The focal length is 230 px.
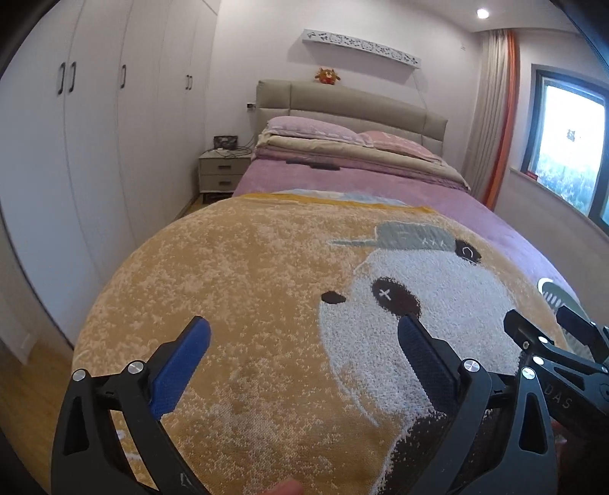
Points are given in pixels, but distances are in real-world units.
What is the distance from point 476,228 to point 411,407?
3.775ft

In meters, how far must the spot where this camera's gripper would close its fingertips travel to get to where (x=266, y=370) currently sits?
0.05

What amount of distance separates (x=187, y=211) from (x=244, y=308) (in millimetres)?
1930

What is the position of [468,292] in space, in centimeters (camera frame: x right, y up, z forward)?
(19.1, -4.7, 22.4)

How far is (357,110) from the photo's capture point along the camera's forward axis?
70.65 inches

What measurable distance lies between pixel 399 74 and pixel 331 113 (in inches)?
36.79

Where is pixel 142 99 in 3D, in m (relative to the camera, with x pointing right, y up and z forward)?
(-0.894, 0.841, 0.841)

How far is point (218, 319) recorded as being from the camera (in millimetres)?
172

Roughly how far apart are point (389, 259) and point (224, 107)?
2.30 m

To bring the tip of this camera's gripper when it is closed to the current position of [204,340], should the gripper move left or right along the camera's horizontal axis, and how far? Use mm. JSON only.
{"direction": "left", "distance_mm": 50}

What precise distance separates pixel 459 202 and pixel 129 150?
1972 mm

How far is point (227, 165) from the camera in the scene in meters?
1.84

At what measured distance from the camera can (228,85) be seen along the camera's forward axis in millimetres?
1725

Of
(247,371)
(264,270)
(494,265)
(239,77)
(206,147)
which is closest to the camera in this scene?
(247,371)

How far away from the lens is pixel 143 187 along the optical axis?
110.1 centimetres

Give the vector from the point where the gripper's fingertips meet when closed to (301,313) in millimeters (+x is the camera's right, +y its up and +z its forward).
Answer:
(-3, -16, 58)

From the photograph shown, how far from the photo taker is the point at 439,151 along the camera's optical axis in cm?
203.6

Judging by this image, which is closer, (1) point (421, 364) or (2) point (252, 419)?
(1) point (421, 364)

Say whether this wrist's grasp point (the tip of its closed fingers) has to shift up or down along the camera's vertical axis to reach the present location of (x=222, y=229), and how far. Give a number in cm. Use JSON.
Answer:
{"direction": "up", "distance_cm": 6.2}

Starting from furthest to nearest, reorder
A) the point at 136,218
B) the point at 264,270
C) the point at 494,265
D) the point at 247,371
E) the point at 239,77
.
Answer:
the point at 239,77, the point at 136,218, the point at 494,265, the point at 264,270, the point at 247,371

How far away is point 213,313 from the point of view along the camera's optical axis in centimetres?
17.5

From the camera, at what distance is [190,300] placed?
18.1cm

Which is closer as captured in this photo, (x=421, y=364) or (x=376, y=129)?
(x=421, y=364)

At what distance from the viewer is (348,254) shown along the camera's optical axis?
0.26 meters

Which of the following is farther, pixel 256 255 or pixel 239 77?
pixel 239 77

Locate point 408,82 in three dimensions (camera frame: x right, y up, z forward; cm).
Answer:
(106.5, 175.3, 177.3)

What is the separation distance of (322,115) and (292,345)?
81.78 inches
